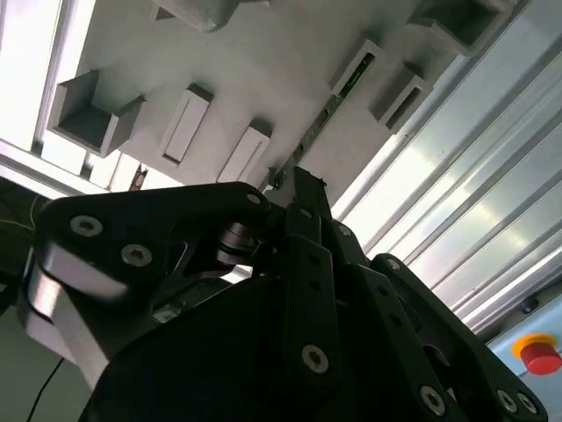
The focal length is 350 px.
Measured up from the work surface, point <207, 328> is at 19 cm.
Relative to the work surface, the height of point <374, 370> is 20 cm.
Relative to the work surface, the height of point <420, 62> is 0 cm.
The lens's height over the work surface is 24 cm.
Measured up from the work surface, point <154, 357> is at 20 cm.
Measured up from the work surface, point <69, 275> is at 19 cm.
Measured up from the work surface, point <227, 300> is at 19 cm.
